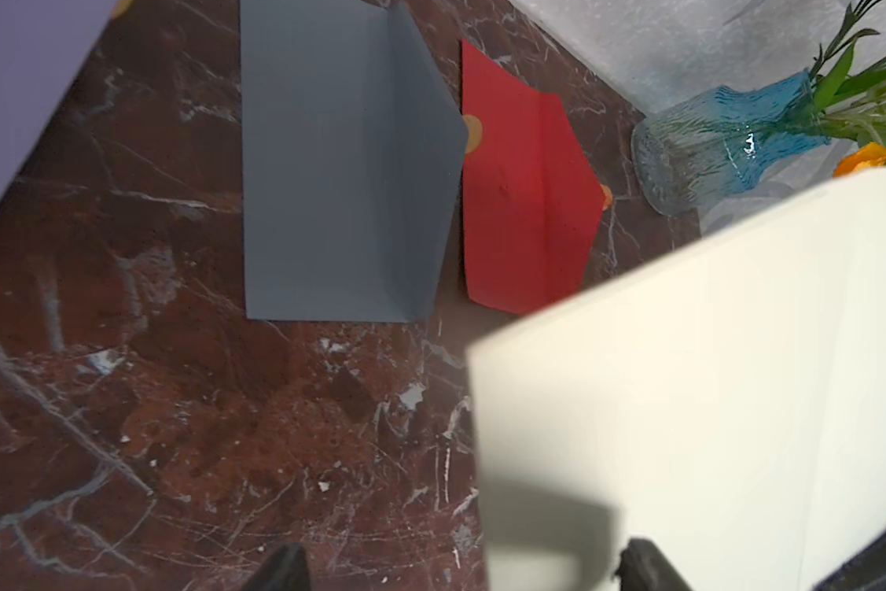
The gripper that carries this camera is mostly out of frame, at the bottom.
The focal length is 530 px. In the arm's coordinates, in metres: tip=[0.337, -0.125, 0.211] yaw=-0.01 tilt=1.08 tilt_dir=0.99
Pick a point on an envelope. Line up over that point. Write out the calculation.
Envelope: at (694, 412)
Spot straight below the gripper: (464, 568)
Gap right in the image ~ 0.034 m
Gap up in the image ~ 0.026 m
Image right, in the arm's axes = (cos(yaw), sin(yaw)) = (cos(-0.01), sin(-0.01)) = (1.000, -0.010)
Image up, in the arm's axes = (-sin(yaw), cos(yaw)) = (0.010, 1.000)
Move = gap right * image right + gap up * image up = 0.034 * (1.000, -0.010) + 0.026 * (0.010, 1.000) = (0.034, 0.026) m
Goal = tip + move = (0.337, -0.125) + (0.034, 0.026) = (0.371, -0.099) m
Length of the move = sqrt(0.034**2 + 0.026**2) = 0.043 m
Already lined up (within 0.02 m)? 0.043 >= 0.02, so no
